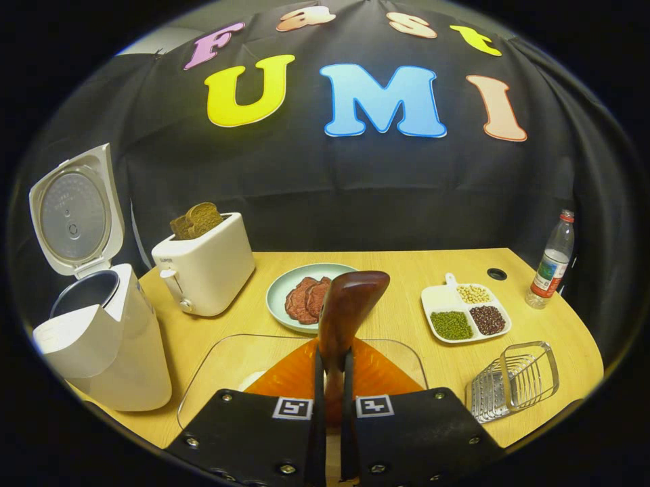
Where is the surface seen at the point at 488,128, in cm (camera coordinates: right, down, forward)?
(48.6, -39.7, 41.8)

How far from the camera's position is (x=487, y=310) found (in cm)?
28.8

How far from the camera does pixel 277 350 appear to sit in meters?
0.287

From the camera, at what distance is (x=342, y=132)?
507mm

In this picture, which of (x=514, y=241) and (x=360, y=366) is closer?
(x=360, y=366)

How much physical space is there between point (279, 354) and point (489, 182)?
713 millimetres

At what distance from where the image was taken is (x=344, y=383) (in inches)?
3.18

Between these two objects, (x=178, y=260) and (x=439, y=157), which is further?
(x=439, y=157)

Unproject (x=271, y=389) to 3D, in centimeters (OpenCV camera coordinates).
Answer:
(-2.5, 7.7, 7.6)

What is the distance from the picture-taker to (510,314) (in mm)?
268

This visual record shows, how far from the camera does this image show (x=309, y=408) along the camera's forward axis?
5.9 centimetres

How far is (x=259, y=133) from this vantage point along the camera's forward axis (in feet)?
1.716

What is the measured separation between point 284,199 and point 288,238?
5.31 inches

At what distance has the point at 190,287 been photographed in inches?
12.50

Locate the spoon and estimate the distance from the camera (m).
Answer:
(347,308), 0.092 m

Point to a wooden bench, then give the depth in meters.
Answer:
(397,324), 0.320 meters

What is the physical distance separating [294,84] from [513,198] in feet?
2.552

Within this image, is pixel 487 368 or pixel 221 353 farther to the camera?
pixel 221 353

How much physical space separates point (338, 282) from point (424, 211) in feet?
1.821

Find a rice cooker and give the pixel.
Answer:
[99,339]
